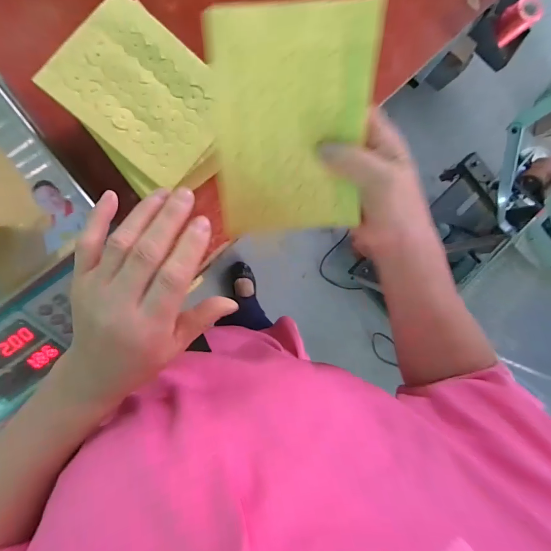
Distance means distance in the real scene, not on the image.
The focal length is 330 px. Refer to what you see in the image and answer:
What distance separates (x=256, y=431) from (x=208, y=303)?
0.308 feet

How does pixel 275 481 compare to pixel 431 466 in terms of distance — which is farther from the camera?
pixel 431 466

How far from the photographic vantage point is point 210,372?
0.989 feet

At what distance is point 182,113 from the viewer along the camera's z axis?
0.322 metres

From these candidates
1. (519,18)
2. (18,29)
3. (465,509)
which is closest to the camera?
(465,509)

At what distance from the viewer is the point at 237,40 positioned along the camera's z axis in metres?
0.228

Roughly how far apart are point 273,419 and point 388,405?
0.357 feet

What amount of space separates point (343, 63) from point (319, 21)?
3.1 centimetres

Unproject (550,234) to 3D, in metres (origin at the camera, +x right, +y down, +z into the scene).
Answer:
(0.553, -0.086, 0.711)

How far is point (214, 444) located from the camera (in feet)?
0.727

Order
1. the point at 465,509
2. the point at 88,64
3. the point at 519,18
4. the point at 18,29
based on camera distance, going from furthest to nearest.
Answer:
the point at 519,18 > the point at 18,29 > the point at 88,64 > the point at 465,509

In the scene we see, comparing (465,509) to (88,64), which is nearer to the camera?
(465,509)

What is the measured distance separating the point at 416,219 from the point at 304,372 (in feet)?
0.548

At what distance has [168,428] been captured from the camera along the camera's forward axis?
239mm

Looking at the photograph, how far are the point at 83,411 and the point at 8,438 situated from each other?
6.8cm

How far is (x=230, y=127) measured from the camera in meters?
0.256

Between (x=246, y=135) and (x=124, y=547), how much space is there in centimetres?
27.4

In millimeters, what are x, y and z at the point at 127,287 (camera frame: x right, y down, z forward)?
(-97, 7, 211)

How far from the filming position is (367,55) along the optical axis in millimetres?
233

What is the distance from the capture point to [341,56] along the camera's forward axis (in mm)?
234

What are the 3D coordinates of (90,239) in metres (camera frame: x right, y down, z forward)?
(-0.128, -0.025, 0.221)

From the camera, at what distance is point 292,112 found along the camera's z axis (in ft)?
0.830

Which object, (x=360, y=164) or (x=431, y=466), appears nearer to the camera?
(x=431, y=466)
